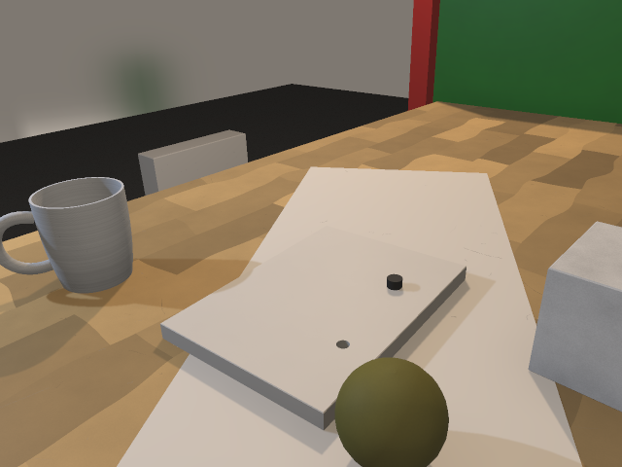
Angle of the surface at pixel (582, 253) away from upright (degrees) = 90
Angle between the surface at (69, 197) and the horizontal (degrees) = 89
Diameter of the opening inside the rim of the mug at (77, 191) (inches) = 2.7
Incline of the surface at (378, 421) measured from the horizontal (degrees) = 51
